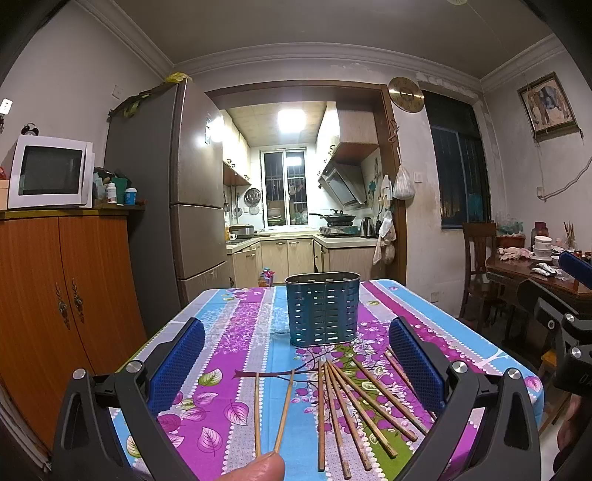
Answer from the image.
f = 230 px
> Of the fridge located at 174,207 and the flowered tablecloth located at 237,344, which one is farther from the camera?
The fridge.
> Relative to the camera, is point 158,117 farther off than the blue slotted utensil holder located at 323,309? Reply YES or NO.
YES.
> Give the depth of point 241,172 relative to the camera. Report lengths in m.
About 2.911 meters.
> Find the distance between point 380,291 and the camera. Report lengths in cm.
About 76.0 centimeters.
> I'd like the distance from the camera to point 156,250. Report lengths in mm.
About 942 millimeters.
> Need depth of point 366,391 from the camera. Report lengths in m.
About 0.291 meters.
